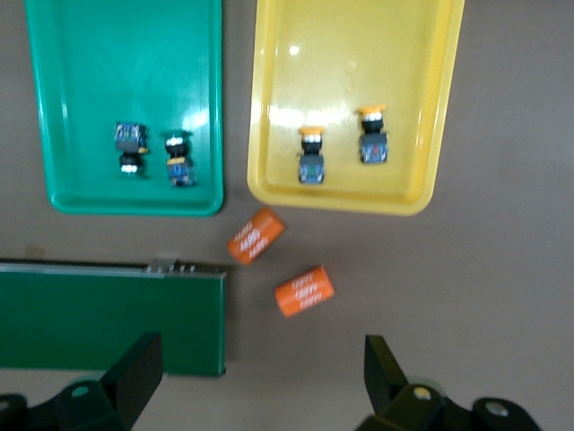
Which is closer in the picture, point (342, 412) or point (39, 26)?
point (39, 26)

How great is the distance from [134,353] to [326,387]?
52.3 cm

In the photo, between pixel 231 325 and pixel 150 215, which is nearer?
pixel 150 215

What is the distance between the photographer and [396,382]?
0.11m

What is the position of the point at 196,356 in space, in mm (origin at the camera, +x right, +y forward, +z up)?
(-133, 497, -200)

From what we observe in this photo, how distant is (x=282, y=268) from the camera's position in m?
0.54

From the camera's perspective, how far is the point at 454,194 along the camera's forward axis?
0.52 metres

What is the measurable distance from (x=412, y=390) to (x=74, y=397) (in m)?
0.10

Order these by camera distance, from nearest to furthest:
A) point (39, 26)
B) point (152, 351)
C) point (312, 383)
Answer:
point (152, 351), point (39, 26), point (312, 383)

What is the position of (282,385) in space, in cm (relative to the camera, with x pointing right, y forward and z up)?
(-1.2, 57.9, -28.2)

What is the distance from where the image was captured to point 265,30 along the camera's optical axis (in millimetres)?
451

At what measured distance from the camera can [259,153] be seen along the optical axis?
1.624ft

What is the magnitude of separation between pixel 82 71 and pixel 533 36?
627 millimetres

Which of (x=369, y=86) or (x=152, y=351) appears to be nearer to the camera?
(x=152, y=351)

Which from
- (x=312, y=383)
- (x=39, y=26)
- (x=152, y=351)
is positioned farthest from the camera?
(x=312, y=383)

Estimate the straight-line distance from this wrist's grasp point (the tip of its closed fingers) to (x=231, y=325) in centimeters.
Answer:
41.8

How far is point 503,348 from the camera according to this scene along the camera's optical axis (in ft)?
1.86

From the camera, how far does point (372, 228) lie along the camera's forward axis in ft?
1.73

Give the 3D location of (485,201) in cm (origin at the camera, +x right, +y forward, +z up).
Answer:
(29.6, 52.0, 2.3)

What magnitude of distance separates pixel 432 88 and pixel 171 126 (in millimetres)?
371

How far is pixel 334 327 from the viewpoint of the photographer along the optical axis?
0.56 meters

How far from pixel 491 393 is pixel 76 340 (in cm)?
66.3

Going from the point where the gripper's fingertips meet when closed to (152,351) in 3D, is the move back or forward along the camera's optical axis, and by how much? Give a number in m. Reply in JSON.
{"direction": "back", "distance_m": 0.024}

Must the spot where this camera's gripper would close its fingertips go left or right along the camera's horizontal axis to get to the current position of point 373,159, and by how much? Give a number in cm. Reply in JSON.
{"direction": "right", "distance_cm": 12.8}

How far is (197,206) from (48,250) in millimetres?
248

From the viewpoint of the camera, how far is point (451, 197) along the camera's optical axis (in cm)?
51.8

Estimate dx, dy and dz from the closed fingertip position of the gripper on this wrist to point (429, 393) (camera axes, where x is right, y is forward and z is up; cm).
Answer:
(5.2, -6.2, 0.7)
